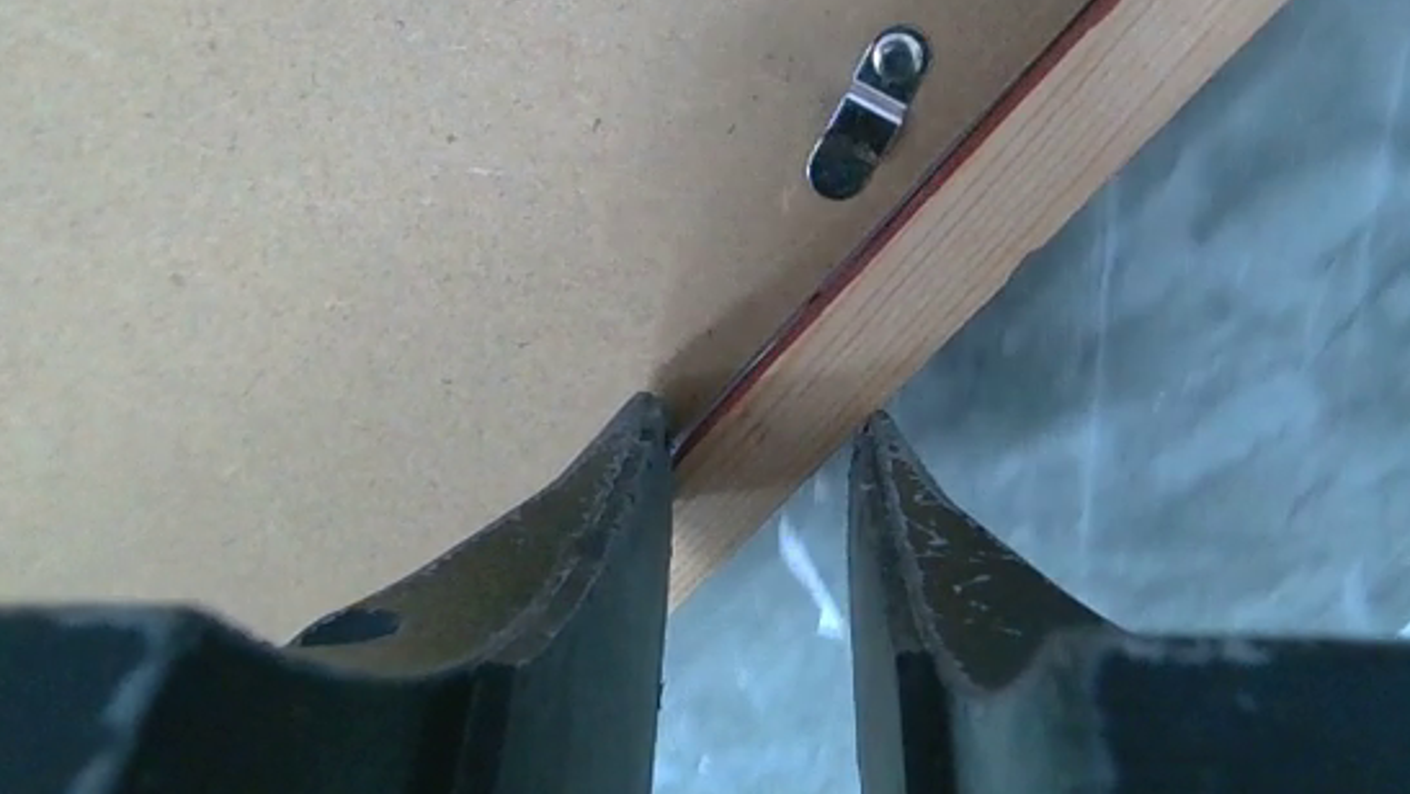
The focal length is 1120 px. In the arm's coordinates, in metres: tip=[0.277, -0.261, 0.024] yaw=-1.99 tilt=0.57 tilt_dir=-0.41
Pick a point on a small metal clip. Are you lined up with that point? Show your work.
Small metal clip: pixel (869, 119)
Where the gripper would land: (775, 391)
Offset right in the picture ≈ 0.013 m
Offset up in the picture ≈ 0.040 m
Picture right, in the arm's axes = (cos(yaw), sin(yaw)) = (cos(-1.99), sin(-1.99)) = (-0.407, -0.913)
Picture up, in the arm's axes = (-sin(yaw), cos(yaw)) = (0.913, -0.407)
Move = offset right · picture right + offset up · picture up = 0.013 · (-0.407, -0.913) + 0.040 · (0.913, -0.407) = (0.031, -0.028) m
Goal = tip + move = (0.277, -0.261) + (0.031, -0.028) = (0.308, -0.289) m
Length of the move = √(0.031² + (-0.028)²) = 0.042 m
Lined up (within 0.02 m)? 0.042 ≥ 0.02, so no
